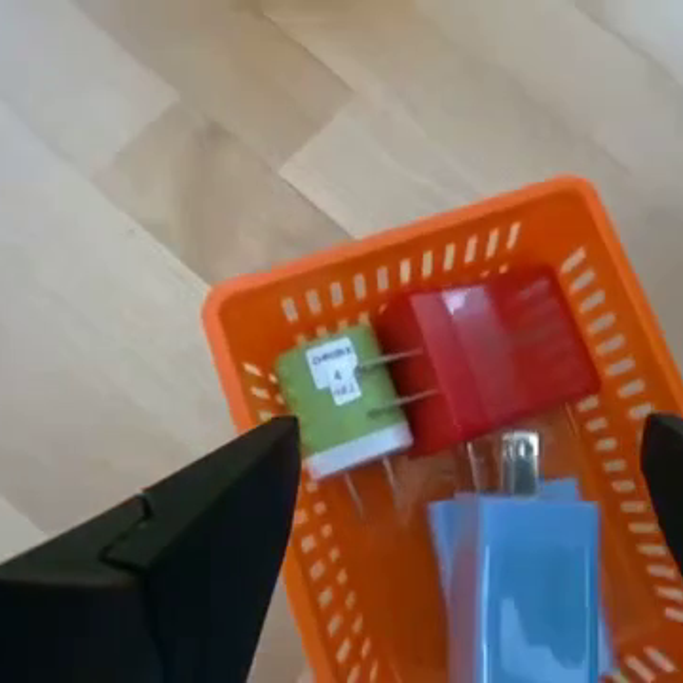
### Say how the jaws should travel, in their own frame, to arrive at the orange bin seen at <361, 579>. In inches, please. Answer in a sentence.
Shift 1.2 in to the left, 3.3 in down and 2.4 in forward.

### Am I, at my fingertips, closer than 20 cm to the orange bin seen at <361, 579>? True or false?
true

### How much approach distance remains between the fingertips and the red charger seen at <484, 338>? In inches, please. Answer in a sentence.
The fingertips would come level with the red charger seen at <484, 338> after a forward move of 2.8 in.

